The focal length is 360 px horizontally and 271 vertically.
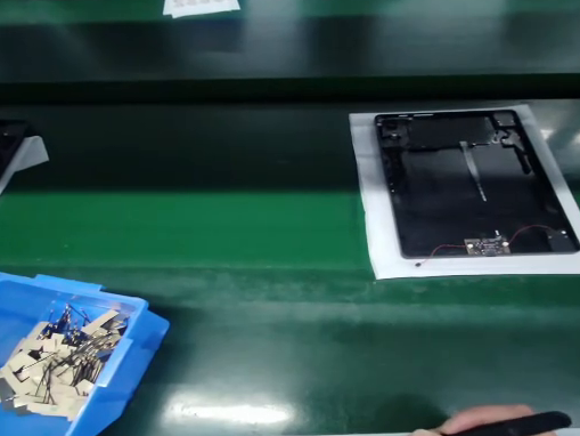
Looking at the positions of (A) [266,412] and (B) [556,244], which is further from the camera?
(B) [556,244]

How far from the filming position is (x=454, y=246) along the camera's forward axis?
32.8cm

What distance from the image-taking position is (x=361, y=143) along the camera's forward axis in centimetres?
42.9

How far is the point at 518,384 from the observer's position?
0.766 feet

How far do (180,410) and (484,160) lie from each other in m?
0.42

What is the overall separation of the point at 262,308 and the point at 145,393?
0.12 metres

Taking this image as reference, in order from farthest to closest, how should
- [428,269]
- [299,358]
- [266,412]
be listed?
[428,269], [299,358], [266,412]

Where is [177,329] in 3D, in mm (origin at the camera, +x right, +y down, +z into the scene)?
(-93, 121, 280)

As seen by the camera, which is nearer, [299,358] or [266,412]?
[266,412]

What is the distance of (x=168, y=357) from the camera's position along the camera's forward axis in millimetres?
265

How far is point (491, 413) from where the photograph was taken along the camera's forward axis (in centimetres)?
16.1

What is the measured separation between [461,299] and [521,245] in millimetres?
95

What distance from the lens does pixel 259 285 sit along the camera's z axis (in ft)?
1.00

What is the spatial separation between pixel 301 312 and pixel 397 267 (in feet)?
0.33

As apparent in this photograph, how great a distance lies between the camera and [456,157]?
40.9 centimetres

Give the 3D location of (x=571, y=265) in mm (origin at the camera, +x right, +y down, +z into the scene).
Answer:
(242, 53, 303)

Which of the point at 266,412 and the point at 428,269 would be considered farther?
the point at 428,269

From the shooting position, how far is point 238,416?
0.23 metres

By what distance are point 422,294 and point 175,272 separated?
0.21 meters

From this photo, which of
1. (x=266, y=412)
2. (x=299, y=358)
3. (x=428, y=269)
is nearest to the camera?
(x=266, y=412)

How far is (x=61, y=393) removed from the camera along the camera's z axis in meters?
0.23

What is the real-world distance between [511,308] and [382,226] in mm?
144

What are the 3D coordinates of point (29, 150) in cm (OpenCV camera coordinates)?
(-29.3, -9.6, 44.4)
